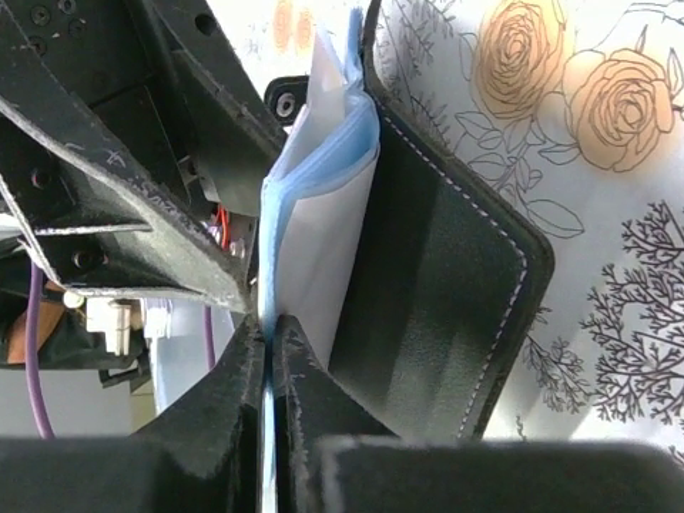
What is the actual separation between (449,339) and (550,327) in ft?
0.150

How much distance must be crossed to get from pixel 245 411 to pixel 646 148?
0.104m

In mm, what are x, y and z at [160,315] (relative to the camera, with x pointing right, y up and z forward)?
(-235, -76, 775)

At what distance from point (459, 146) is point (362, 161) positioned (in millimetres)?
67

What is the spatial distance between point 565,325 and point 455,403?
0.146 feet

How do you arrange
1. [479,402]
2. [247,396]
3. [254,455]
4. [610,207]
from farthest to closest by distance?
[610,207] → [479,402] → [247,396] → [254,455]

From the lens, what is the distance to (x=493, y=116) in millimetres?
183

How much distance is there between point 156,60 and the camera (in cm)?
20.2

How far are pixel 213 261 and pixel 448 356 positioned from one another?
0.064m

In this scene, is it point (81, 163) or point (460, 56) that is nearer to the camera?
point (81, 163)

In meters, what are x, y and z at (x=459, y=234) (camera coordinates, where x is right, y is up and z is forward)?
(0.023, 0.004, 0.124)

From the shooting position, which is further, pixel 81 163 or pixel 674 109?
pixel 81 163

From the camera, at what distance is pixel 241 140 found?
0.189m

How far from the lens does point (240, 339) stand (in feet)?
0.404

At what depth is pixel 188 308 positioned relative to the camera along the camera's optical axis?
0.641 m

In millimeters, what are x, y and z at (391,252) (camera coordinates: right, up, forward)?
(11, 1, 141)

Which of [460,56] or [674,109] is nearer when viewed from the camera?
[674,109]

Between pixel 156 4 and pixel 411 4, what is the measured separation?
0.301 ft

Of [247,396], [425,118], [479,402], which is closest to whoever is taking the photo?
[247,396]

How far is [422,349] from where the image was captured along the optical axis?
0.137 m

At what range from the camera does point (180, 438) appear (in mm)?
75

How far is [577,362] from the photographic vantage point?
155mm

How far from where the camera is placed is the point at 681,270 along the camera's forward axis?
131 millimetres
